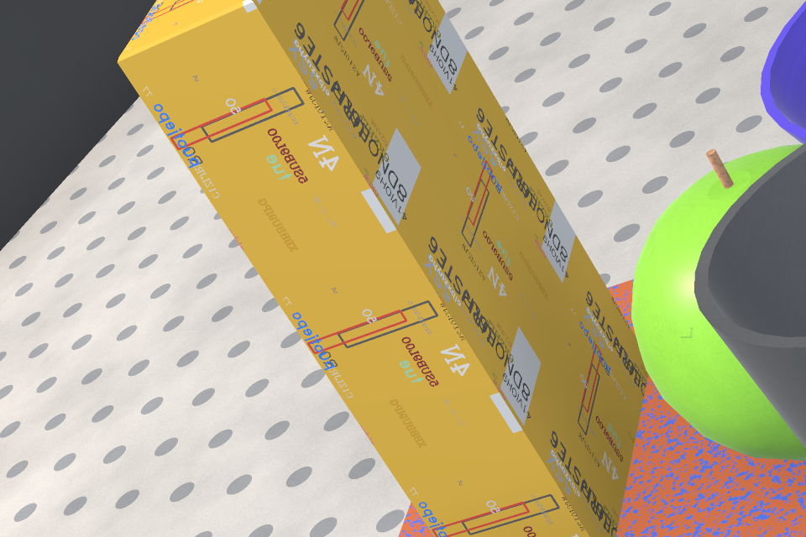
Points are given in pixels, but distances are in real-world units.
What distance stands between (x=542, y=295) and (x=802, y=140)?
9.7cm

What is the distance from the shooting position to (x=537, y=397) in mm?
553

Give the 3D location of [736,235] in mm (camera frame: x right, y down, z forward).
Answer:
(68, -7, 447)

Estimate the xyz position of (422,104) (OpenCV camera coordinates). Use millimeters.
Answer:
(5, -41, 549)

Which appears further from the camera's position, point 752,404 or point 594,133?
point 594,133

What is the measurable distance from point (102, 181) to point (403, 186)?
521 mm

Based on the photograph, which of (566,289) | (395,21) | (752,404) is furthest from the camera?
(566,289)

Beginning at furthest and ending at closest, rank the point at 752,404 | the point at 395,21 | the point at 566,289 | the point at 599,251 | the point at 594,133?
the point at 594,133
the point at 599,251
the point at 566,289
the point at 395,21
the point at 752,404

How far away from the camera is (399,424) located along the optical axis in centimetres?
54.6

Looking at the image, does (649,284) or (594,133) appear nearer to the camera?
(649,284)

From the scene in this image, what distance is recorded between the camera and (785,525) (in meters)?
0.535

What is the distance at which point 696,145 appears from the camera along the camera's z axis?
0.733 metres

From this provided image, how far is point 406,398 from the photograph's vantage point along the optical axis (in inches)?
21.29

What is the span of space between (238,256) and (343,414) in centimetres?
17.1

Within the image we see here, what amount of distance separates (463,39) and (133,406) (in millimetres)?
235

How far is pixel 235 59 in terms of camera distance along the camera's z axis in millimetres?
496

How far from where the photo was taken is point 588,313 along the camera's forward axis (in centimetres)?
60.1

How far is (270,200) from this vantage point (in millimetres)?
516

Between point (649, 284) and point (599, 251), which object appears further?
point (599, 251)

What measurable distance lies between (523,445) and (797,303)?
107 millimetres

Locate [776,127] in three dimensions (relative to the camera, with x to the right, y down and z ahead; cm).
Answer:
(12.2, -4.6, 71.4)

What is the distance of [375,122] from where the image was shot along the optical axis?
0.522 m

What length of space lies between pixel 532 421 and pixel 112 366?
0.326 meters
